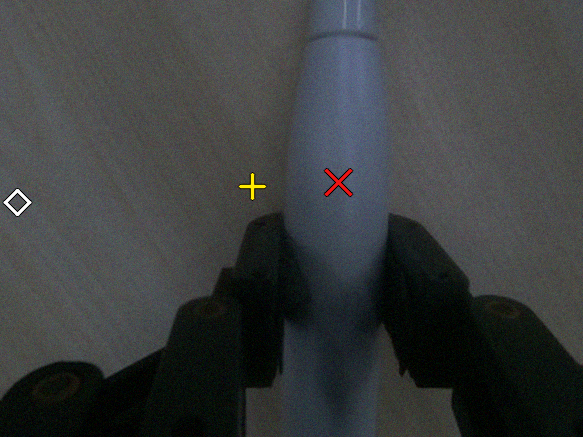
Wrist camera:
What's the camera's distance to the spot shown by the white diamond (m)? 0.111
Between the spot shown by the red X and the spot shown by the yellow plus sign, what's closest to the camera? spot shown by the red X
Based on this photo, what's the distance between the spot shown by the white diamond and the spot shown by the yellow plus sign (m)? 0.066
